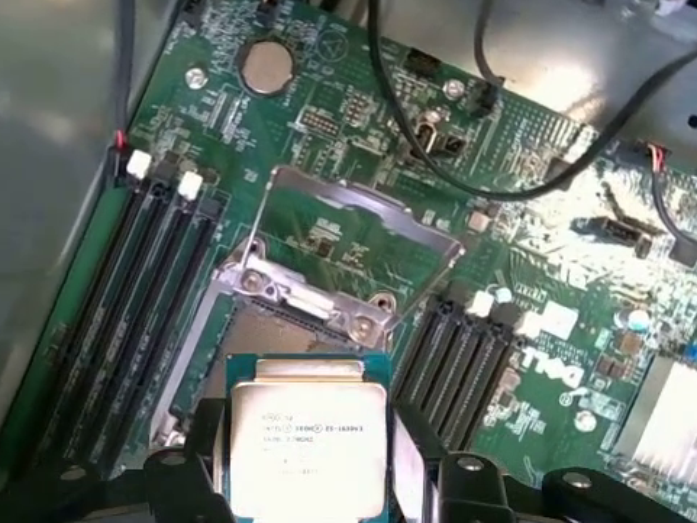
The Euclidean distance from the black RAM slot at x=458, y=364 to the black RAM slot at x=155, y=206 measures 0.134 metres.
